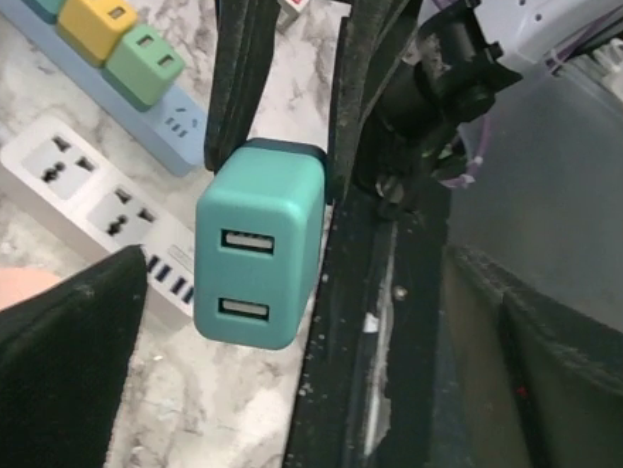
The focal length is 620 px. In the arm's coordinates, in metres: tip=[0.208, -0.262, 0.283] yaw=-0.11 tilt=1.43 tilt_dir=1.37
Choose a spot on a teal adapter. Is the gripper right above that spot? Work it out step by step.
Teal adapter: at (262, 203)
Going straight down, the gripper lands at: (294, 258)
Gap right in the picture ≈ -0.015 m
Gap up in the picture ≈ 0.006 m
Picture right, in the arm's axes = (cos(yaw), sin(yaw)) = (cos(-0.11), sin(-0.11)) = (0.994, -0.110)
Picture up, in the arm's axes = (-sin(yaw), cos(yaw)) = (0.110, 0.994)
Move = gap right × picture right + gap up × picture up = -0.015 × (0.994, -0.110) + 0.006 × (0.110, 0.994) = (-0.014, 0.008) m
New position = tip + move = (0.208, -0.262) + (-0.014, 0.008) = (0.194, -0.254) m
Distance to move = √((-0.014)² + 0.008²) = 0.016 m
Lined up (within 0.02 m)? 0.016 < 0.02, so yes
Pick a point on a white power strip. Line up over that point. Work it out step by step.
White power strip: at (57, 177)
Going straight down, the gripper lands at: (294, 258)
Gap right in the picture ≈ -0.029 m
Gap up in the picture ≈ 0.132 m
Picture right, in the arm's axes = (cos(yaw), sin(yaw)) = (cos(-0.11), sin(-0.11)) = (0.994, -0.110)
Picture up, in the arm's axes = (-sin(yaw), cos(yaw)) = (0.110, 0.994)
Move = gap right × picture right + gap up × picture up = -0.029 × (0.994, -0.110) + 0.132 × (0.110, 0.994) = (-0.014, 0.134) m
New position = tip + move = (0.208, -0.262) + (-0.014, 0.134) = (0.194, -0.128) m
Distance to move = √((-0.014)² + 0.134²) = 0.135 m
Lined up already (within 0.02 m)? 0.135 ≥ 0.02, so no
